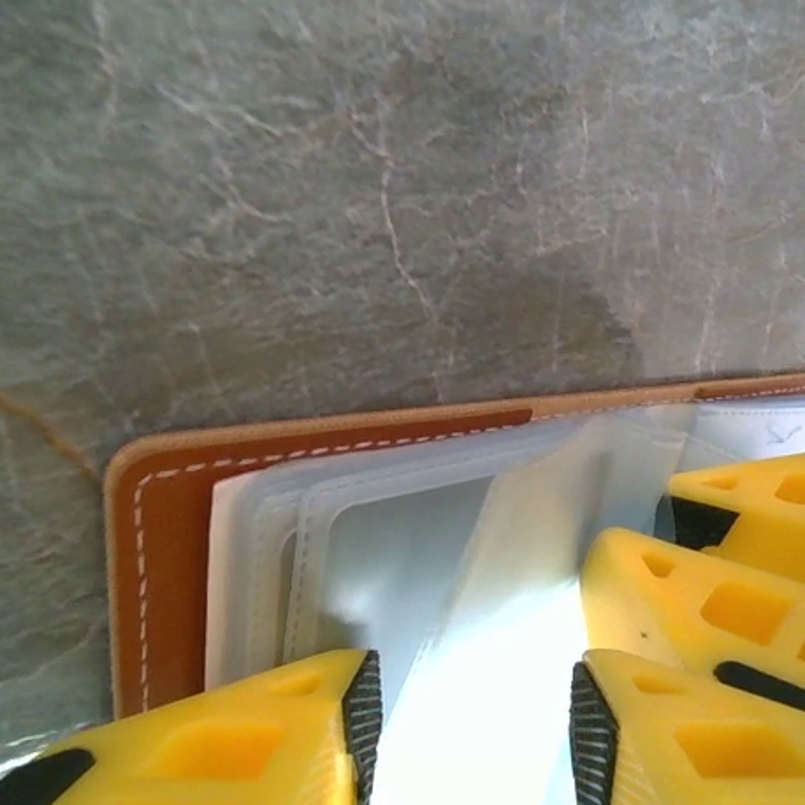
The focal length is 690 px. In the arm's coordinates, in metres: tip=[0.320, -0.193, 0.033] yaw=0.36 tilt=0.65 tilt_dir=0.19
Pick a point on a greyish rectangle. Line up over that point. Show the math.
Greyish rectangle: pixel (396, 572)
Spot straight below the gripper: (410, 608)
Gap right in the picture: about -0.001 m
Gap up in the picture: about 0.008 m
Picture right, in the arm's axes = (cos(yaw), sin(yaw)) = (cos(0.36), sin(0.36)) = (0.936, 0.352)
Picture up, in the arm's axes = (-sin(yaw), cos(yaw)) = (-0.352, 0.936)
Move = gap right * picture right + gap up * picture up = -0.001 * (0.936, 0.352) + 0.008 * (-0.352, 0.936) = (-0.004, 0.007) m
New position = tip + move = (0.320, -0.193) + (-0.004, 0.007) = (0.316, -0.186) m
Length of the move = sqrt((-0.004)^2 + 0.007^2) = 0.008 m
Lined up already (within 0.02 m)? 0.008 < 0.02, so yes
